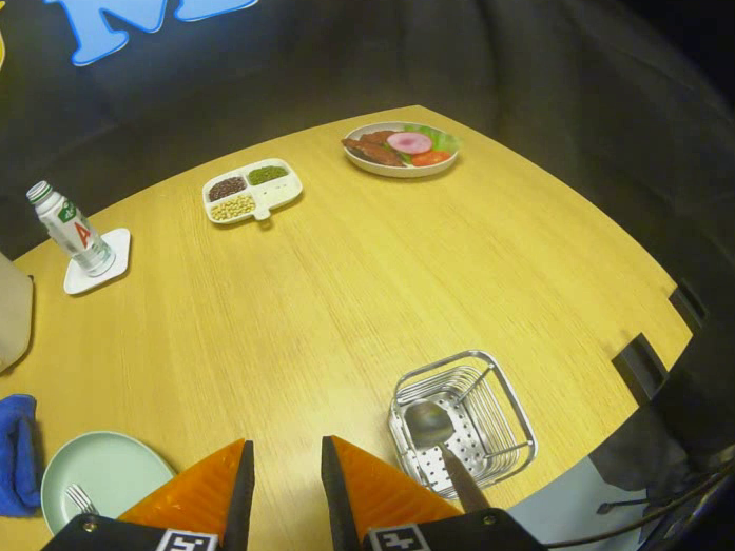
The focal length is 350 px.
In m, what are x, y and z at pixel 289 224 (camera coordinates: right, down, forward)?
(-0.108, -0.084, 0.479)

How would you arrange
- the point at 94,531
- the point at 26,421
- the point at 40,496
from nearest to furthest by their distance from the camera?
the point at 94,531
the point at 40,496
the point at 26,421

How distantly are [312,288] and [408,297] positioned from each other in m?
0.110

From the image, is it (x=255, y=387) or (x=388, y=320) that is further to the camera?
(x=388, y=320)

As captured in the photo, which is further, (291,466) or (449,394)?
(449,394)

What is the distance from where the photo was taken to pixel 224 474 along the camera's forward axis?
0.095 metres

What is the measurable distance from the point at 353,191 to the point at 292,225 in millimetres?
122

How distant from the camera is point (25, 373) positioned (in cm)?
30.1

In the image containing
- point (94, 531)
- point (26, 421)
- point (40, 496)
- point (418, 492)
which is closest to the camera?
point (94, 531)

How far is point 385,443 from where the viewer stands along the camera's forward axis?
0.268 meters

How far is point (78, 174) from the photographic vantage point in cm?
49.9

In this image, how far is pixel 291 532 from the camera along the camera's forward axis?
8.06 inches

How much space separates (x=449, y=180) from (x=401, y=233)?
0.562ft

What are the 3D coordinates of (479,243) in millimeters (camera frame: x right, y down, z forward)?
(148, -49, 436)

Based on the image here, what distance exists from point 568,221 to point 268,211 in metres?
0.462

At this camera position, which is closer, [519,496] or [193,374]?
[519,496]

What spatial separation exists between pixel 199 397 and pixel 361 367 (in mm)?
168

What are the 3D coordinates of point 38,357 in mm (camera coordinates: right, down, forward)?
(-478, 129, 323)

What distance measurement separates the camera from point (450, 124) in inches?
28.05

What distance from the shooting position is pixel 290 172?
0.565 meters

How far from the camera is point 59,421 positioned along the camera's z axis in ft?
0.843

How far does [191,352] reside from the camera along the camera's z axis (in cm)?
33.5

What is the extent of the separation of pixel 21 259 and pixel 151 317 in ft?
1.807
